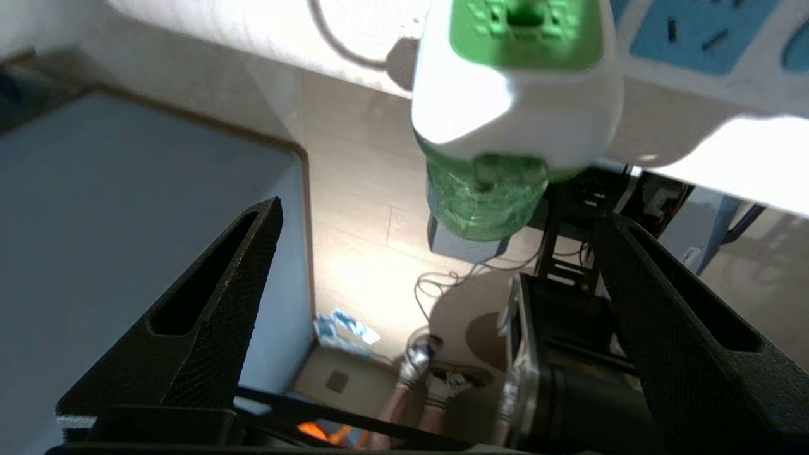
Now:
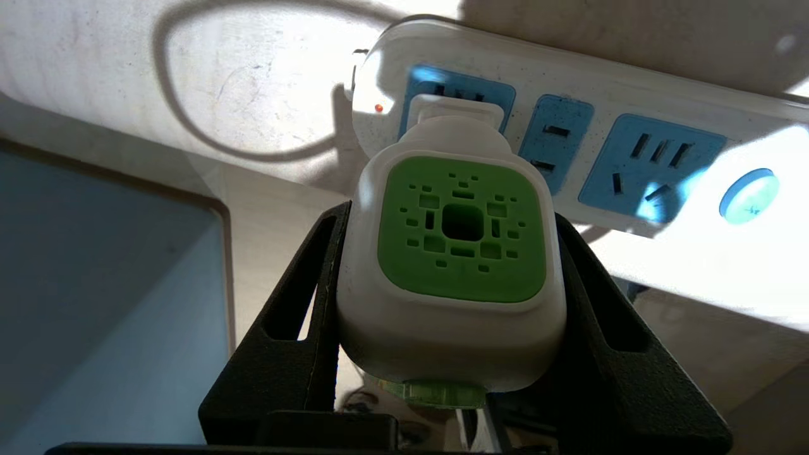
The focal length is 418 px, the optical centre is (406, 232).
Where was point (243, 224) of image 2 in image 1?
[320, 167]
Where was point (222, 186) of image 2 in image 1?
[301, 130]
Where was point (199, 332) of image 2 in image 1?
[282, 264]
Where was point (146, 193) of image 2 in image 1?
[235, 136]
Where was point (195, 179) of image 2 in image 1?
[277, 124]
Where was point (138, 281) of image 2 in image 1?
[229, 213]
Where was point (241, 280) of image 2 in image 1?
[318, 219]
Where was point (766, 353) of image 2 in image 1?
out of view
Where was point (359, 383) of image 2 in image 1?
[424, 321]
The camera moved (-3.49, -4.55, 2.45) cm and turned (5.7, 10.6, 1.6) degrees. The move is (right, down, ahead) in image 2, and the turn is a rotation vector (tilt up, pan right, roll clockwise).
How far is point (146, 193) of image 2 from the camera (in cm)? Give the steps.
Match in image 1: (235, 136)
Lens distortion: small
With the camera's turn undone = (235, 136) rotated by (-5.7, -10.6, -1.6) degrees = (138, 178)
Parallax in y = 178 - 193 = -15 px
Pixels from centre = 178 - 232 = -54 px
Depth = (focal length * move down - pixels from centre * move ahead) / parallax = (418 * (-4.55) - (-54) * 2.45) / (-15) = (-1901.9 - (-132.3)) / (-15) = -1769.6 / (-15) = 118.0 cm
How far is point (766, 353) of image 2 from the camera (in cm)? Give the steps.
Match in image 1: out of view, so can't triangulate
Depth: about 119.4 cm
